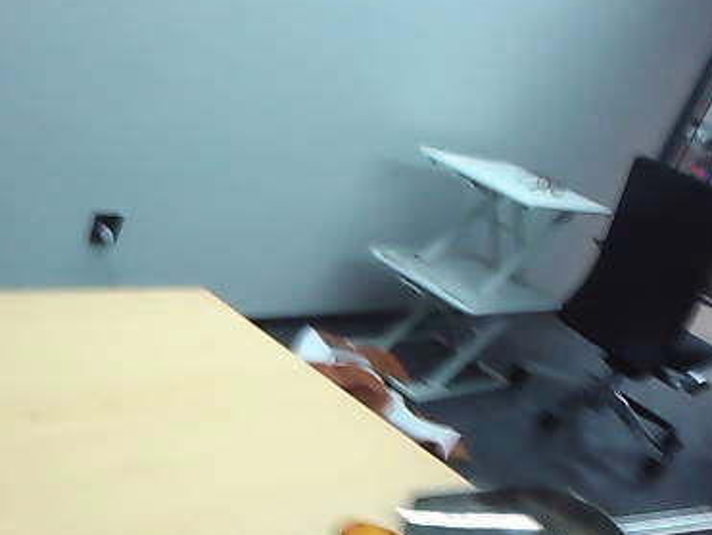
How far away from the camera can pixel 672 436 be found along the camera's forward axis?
10.520 ft

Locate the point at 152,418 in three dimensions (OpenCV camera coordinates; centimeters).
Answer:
(-16.2, 12.0, 67.9)

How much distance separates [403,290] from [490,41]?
0.944 m

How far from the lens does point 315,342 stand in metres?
2.762

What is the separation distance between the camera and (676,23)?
3886 millimetres

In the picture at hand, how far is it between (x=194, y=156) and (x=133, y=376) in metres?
1.678

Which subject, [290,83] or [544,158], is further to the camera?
[544,158]

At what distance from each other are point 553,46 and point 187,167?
1.624m

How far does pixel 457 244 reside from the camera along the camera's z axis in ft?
10.542

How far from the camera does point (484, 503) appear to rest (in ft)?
2.264

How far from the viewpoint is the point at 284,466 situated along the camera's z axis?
2.254ft

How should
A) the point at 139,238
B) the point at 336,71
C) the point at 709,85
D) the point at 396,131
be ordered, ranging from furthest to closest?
the point at 709,85 > the point at 396,131 > the point at 336,71 > the point at 139,238

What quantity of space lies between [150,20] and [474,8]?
1.231m

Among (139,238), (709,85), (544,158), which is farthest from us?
(709,85)

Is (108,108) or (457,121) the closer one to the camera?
(108,108)

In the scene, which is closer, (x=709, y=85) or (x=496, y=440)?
(x=496, y=440)

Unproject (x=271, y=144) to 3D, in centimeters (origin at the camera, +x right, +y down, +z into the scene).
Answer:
(-24.4, -35.4, 252.6)

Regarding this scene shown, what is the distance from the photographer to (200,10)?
214.8cm

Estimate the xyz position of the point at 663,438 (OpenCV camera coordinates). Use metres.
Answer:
(1.129, 0.632, 3.258)

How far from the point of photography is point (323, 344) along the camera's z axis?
2.772 meters

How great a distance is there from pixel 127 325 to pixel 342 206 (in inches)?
82.36

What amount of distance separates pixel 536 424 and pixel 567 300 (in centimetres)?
50.3

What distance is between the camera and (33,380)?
663 mm
